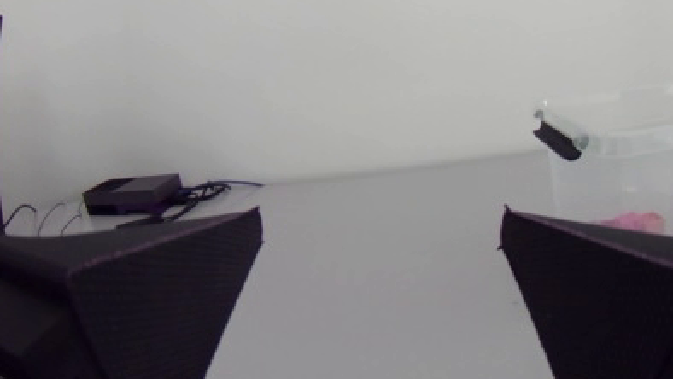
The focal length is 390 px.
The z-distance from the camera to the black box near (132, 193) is 76.3 centimeters.
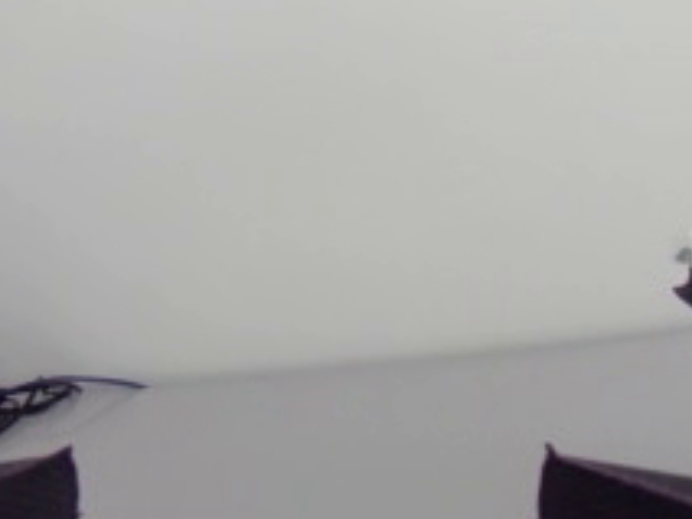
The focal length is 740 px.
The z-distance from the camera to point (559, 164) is 75.9 centimeters.
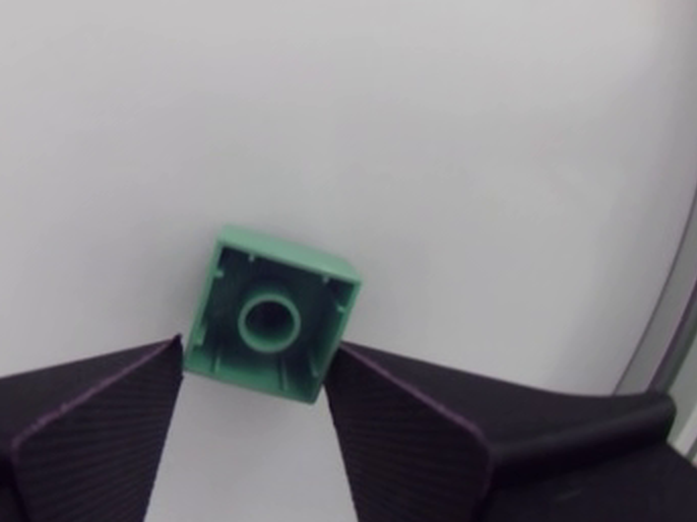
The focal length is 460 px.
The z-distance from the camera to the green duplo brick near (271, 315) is 10.4 centimeters.
